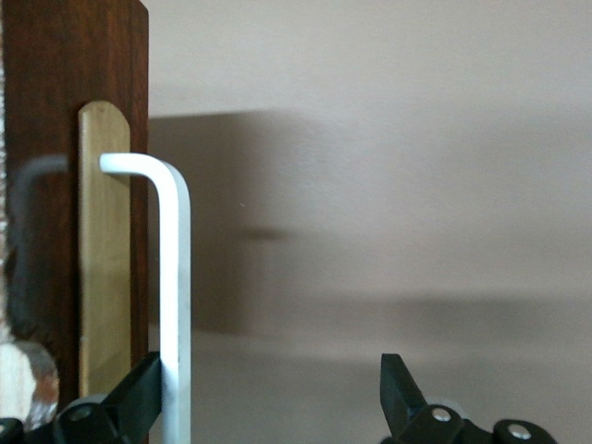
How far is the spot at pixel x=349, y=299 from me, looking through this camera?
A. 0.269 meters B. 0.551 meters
A.
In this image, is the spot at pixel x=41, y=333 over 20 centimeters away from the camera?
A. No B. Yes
A.
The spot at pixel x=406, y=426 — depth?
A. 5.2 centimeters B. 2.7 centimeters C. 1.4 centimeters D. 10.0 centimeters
D.
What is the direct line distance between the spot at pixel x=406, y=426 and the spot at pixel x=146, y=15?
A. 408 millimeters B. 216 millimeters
B.
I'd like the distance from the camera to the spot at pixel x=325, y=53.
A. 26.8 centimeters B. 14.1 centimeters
A.
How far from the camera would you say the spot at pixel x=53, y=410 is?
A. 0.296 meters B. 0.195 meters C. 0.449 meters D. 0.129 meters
D.
